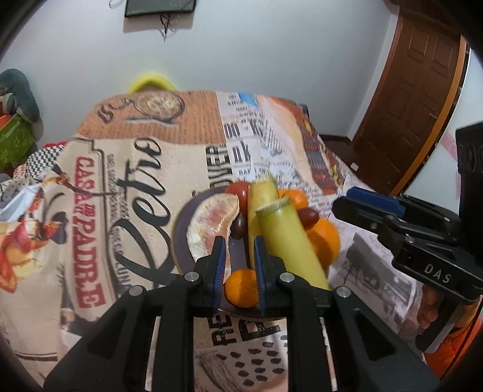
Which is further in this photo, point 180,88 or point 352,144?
point 352,144

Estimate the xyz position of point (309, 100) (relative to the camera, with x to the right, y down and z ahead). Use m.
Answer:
(0.591, -0.830, 1.403)

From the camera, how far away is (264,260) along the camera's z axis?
92 millimetres

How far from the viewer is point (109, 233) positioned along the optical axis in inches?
7.21

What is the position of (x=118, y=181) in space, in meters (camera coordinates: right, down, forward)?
(-0.192, -0.019, 0.241)

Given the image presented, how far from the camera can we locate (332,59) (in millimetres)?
1122

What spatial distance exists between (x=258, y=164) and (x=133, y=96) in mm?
363

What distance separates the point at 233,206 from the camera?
0.213m

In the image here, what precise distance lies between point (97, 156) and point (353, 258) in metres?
0.459

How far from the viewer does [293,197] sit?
0.628ft

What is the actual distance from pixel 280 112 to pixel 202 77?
0.847 meters

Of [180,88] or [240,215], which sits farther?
[180,88]

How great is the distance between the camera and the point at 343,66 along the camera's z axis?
3.934ft

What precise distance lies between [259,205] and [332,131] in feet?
6.639

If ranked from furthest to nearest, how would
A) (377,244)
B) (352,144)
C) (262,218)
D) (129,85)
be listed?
1. (352,144)
2. (129,85)
3. (377,244)
4. (262,218)

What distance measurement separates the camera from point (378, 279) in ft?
0.689

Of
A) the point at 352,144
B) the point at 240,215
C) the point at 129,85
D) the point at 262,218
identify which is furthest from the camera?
the point at 352,144

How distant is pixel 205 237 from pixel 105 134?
0.980ft

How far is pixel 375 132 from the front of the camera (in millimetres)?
1551

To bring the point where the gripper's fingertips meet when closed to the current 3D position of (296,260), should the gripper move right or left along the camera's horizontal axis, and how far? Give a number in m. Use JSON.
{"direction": "right", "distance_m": 0.046}

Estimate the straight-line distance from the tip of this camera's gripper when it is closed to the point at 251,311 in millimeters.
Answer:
75

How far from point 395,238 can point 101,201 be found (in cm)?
32.8

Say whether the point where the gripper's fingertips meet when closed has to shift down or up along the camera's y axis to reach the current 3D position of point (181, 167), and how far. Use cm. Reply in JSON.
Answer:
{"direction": "up", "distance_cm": 8.0}

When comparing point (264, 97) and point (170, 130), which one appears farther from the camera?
point (264, 97)

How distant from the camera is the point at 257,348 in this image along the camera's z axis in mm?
135

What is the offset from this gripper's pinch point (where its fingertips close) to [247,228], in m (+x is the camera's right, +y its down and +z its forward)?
(0.006, 0.006, 0.086)

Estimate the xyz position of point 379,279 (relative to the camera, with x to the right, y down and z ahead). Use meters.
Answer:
(0.215, 0.133, 0.210)
